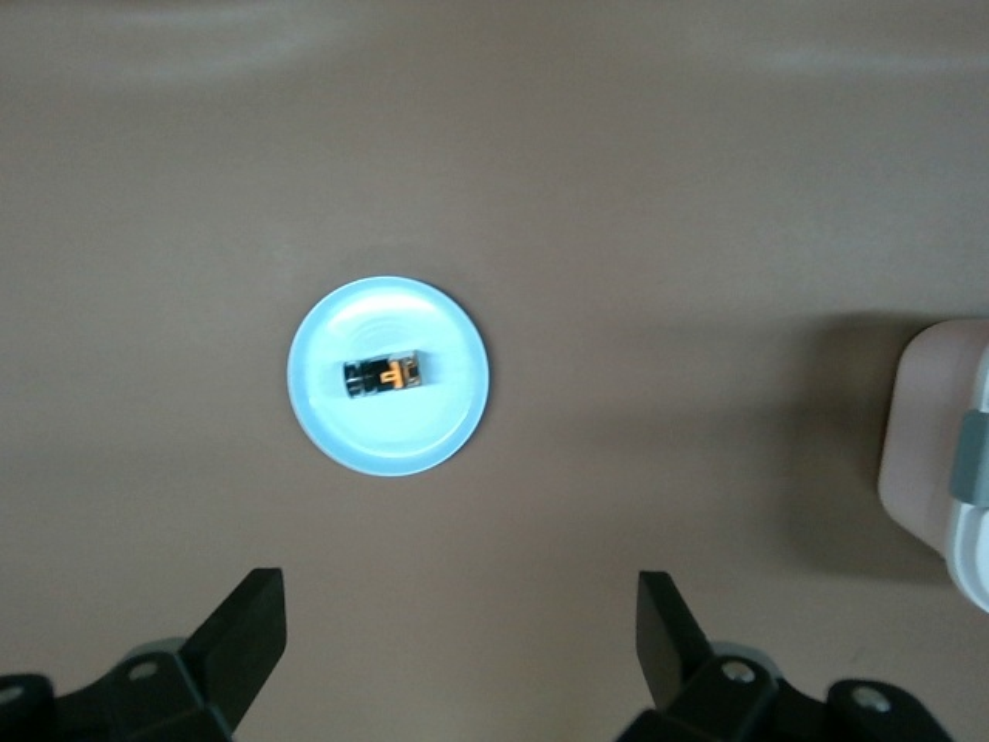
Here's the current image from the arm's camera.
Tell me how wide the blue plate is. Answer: roughly 18.6 cm
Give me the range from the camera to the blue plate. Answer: The blue plate sits about 56.8 cm away.
